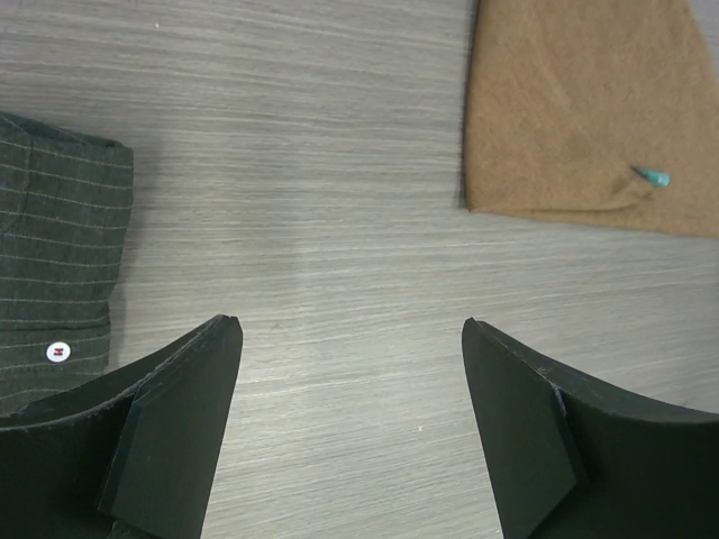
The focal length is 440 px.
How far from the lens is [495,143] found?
36.9 centimetres

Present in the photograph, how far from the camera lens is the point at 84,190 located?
236mm

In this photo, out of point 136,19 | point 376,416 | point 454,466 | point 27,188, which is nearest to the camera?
point 27,188

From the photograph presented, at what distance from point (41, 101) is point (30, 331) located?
139mm

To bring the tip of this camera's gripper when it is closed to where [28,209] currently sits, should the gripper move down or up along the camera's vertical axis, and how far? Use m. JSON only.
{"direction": "up", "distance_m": 0.051}

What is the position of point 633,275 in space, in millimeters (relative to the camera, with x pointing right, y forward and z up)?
(278, 447, -4)

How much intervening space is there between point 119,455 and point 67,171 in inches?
8.38

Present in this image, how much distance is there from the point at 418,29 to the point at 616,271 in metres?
0.299

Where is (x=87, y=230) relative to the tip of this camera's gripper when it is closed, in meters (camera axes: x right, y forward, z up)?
(-0.148, 0.093, 0.041)

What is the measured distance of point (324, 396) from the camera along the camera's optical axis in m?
0.344

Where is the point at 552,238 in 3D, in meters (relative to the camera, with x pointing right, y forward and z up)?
(0.177, 0.407, 0.031)

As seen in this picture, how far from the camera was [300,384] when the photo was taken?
337 millimetres

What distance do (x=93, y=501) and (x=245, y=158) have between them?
0.886 ft

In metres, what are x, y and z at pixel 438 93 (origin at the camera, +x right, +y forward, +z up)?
(0.063, 0.354, 0.144)

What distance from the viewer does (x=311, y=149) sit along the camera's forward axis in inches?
12.73

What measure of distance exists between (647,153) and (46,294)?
1.686 feet

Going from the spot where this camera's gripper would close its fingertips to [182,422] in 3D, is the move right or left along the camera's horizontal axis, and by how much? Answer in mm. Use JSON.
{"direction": "left", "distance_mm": 37}

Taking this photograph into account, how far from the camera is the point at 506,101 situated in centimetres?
36.9

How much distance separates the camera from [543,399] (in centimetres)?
8.6

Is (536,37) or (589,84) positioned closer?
(536,37)

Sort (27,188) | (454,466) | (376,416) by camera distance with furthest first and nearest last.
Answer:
(454,466) > (376,416) > (27,188)

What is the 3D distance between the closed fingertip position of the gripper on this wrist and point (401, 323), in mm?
217

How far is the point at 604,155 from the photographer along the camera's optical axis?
40.5 cm

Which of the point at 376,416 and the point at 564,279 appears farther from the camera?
the point at 564,279

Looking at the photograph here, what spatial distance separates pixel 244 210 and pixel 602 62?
354 mm

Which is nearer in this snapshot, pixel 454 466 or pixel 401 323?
pixel 401 323

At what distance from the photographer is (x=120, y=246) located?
259 mm
